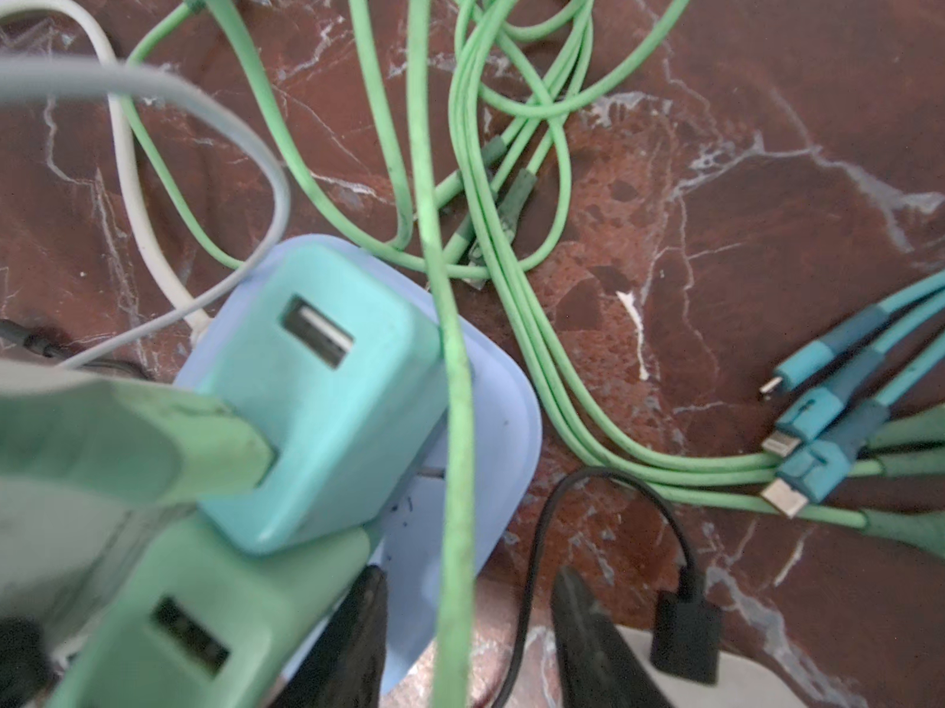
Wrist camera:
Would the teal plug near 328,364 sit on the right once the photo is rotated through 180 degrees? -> Yes.
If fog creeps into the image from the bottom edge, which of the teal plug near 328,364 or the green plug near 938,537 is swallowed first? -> The green plug.
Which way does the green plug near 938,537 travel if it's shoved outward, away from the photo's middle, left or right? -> Right.
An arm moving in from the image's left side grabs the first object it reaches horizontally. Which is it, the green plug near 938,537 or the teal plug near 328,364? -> The teal plug.
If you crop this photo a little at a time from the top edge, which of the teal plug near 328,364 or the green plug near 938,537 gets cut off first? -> The teal plug.
